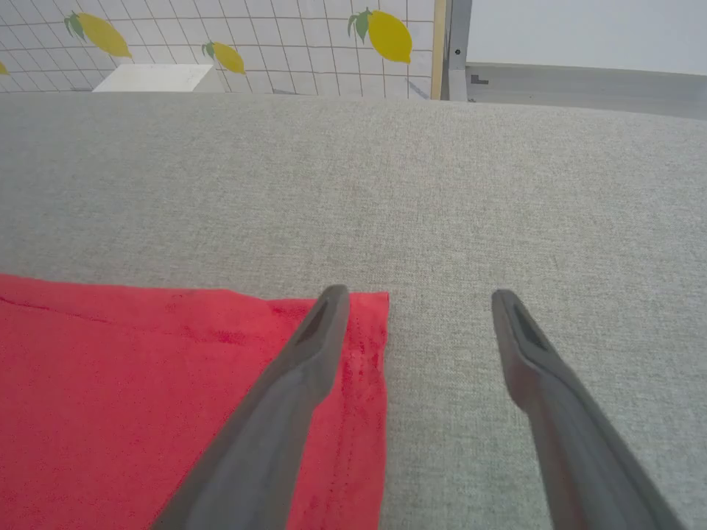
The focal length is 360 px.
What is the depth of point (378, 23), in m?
0.65
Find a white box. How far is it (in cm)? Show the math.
Position in the image: (155, 78)
Opposite edges: (106, 77), (218, 77)
Size in the image = 218 − 106 = 112 px
Physical size ≈ 23.9 cm
Depth = focal length × physical size ÷ size in the image = 360 × 23.9 ÷ 112 = 76.8 cm
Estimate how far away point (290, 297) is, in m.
0.16
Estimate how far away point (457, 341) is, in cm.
15.2
